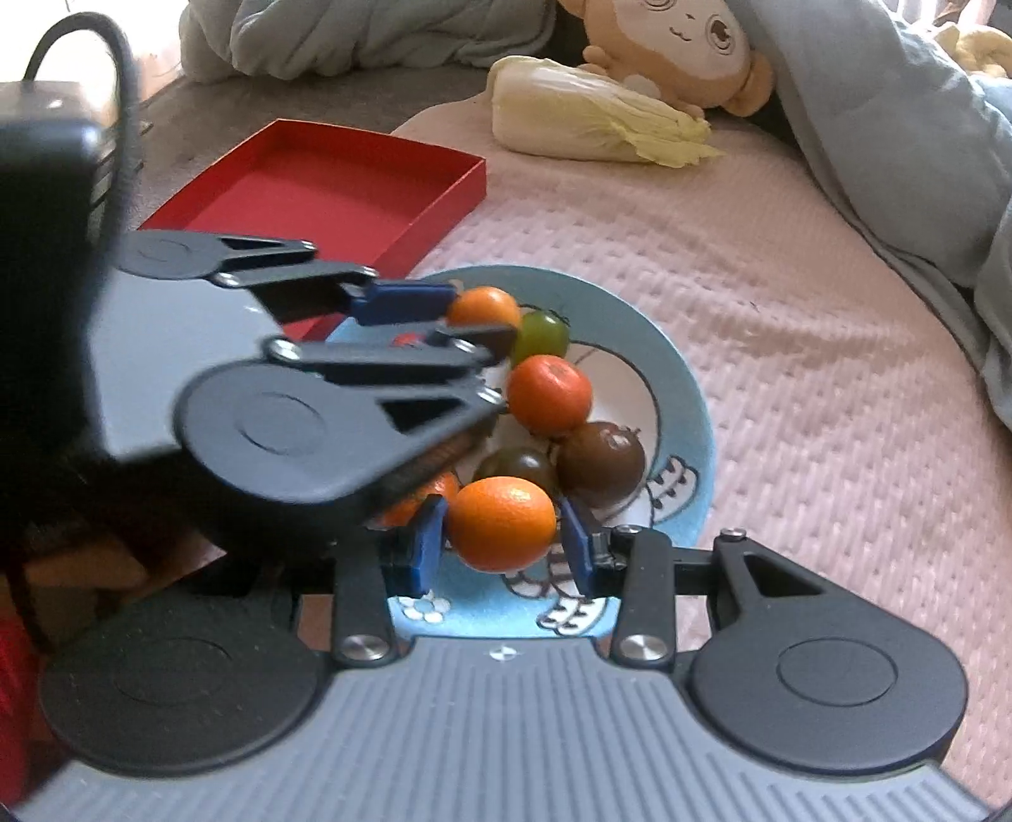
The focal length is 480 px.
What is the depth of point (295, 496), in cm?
7.3
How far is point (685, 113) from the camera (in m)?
0.330
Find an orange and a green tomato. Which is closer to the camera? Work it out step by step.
Orange: pixel (500, 520), depth ~ 12.8 cm
Green tomato: pixel (543, 332), depth ~ 23.7 cm
Compare the depths: 12.8 < 23.7
Answer: orange
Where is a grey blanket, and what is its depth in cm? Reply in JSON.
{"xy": [279, 38], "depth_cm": 38.7}
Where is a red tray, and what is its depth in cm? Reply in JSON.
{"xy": [374, 198], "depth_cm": 32.9}
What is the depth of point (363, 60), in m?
0.466
